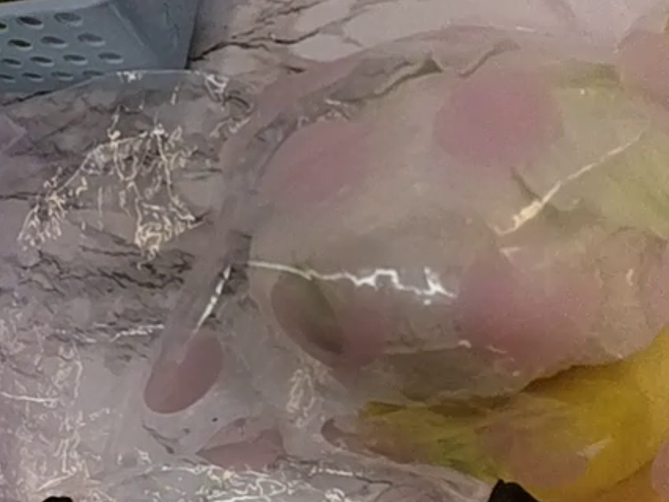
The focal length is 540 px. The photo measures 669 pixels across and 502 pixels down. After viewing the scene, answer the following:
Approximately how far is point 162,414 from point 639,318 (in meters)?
0.164

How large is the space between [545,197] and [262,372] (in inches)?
4.85

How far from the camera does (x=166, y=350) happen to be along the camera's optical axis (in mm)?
194

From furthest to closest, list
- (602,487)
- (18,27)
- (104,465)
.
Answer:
(104,465) > (18,27) > (602,487)

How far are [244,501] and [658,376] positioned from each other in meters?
0.149

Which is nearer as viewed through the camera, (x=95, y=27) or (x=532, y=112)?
(x=532, y=112)

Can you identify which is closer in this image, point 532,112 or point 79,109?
point 532,112

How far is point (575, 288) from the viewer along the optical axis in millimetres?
99

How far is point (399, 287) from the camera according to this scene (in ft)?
0.362

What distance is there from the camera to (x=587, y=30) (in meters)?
0.205

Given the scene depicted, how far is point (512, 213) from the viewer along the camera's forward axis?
0.108m

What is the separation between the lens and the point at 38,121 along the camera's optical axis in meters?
0.210

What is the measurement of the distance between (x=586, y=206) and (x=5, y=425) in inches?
8.86

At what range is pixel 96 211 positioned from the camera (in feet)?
0.665

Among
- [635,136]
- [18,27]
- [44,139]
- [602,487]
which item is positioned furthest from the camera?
[44,139]

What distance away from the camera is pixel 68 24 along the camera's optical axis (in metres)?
0.142

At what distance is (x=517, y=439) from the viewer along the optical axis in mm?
122

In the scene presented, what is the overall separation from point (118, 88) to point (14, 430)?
151 millimetres

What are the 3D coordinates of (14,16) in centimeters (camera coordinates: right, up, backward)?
(-9.0, 6.9, -12.7)

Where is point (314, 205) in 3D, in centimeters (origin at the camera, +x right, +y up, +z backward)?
(-0.5, 1.0, -12.2)

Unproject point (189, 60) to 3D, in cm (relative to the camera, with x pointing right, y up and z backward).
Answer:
(-5.9, 7.9, -21.0)

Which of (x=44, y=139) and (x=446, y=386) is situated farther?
(x=44, y=139)
